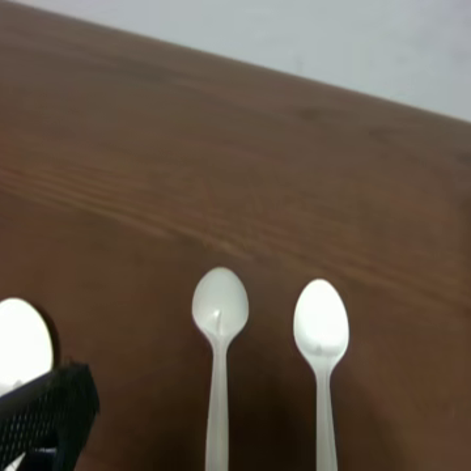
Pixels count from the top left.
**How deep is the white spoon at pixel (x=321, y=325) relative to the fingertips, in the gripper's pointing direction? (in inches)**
6.1

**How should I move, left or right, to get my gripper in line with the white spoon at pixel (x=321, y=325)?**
right

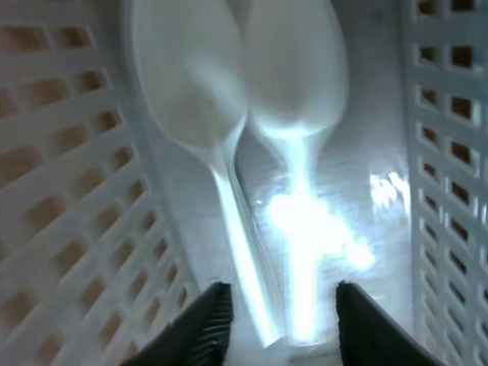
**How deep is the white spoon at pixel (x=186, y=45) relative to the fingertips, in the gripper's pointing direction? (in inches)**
2.0

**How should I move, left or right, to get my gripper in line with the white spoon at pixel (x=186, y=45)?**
left

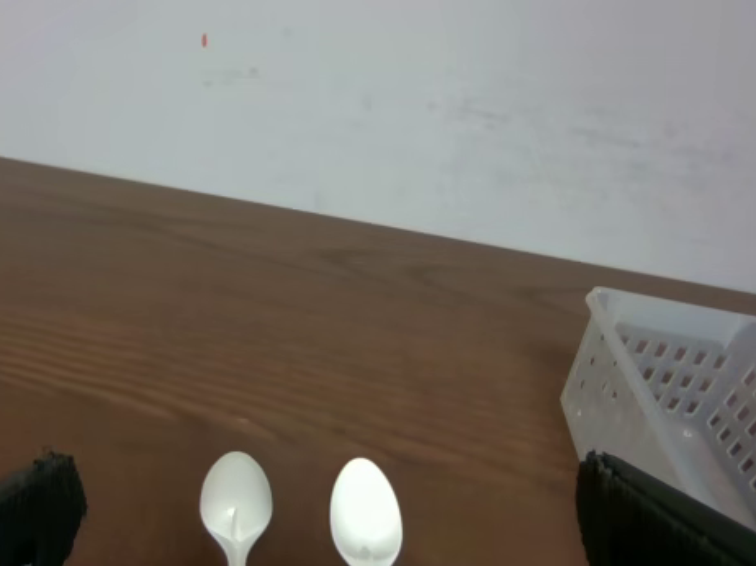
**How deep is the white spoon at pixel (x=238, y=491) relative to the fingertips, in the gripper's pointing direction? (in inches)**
5.3

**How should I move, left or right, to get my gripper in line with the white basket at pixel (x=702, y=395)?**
right

